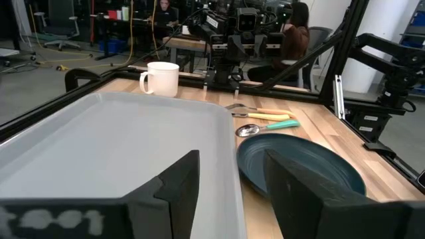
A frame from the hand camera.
Camera distance of the tray @ (113, 146) in metres? Answer: 0.383m
Which way must you shift to be aligned with the tray @ (113, 146): left or right? Answer: Left
